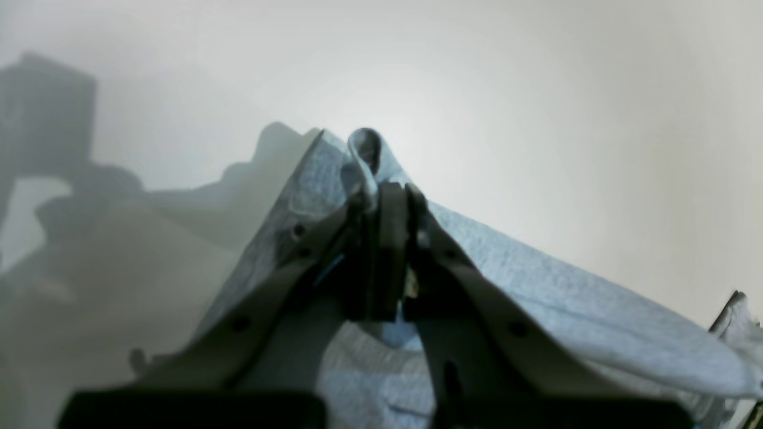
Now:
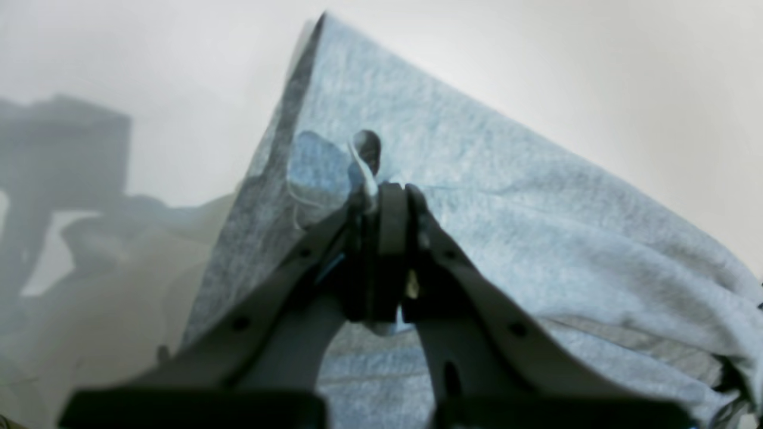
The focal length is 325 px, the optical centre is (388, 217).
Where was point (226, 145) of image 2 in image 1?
hidden
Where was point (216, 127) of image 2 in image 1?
hidden
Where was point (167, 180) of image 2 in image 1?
hidden
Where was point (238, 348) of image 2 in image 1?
on the gripper
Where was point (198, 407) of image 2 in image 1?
on the gripper
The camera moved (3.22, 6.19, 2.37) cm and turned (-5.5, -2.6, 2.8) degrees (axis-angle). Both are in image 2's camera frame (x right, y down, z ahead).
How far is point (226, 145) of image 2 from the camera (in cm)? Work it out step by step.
Match in image 1: hidden, so can't triangulate
Depth ≈ 15.4 cm
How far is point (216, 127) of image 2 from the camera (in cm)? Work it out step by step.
Match in image 1: hidden, so can't triangulate
Depth ≈ 15.2 cm
